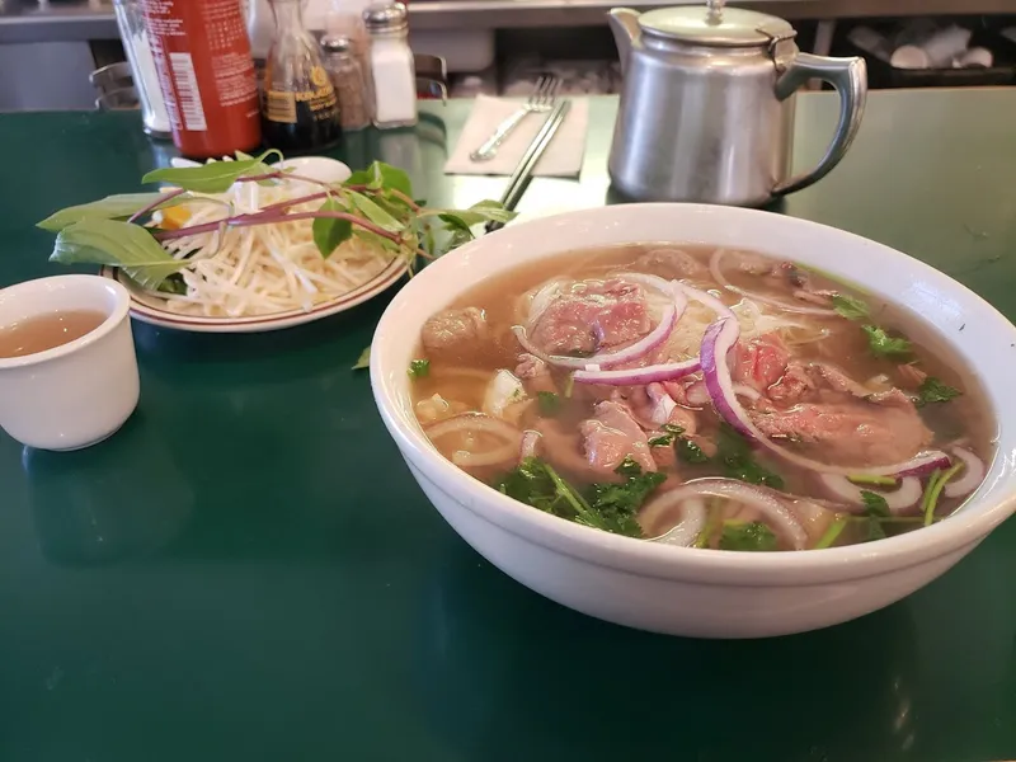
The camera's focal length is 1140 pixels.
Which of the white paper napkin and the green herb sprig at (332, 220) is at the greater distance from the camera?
The white paper napkin
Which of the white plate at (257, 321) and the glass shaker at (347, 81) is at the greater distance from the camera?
The glass shaker
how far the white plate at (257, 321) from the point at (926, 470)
Approximately 37 cm
